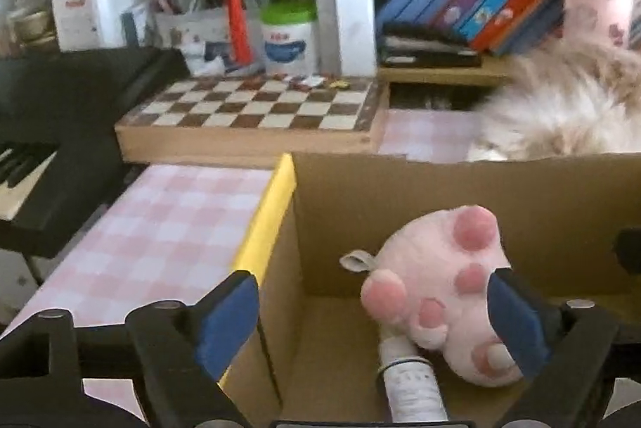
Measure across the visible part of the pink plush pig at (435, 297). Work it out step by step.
Real span ≈ 8.9 cm
Edges: (413, 220), (459, 377)
Apparent span = √((459 − 413)² + (377 − 220)²) = 164 px
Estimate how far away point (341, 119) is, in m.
0.502
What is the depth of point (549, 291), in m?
0.335
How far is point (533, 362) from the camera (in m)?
0.102
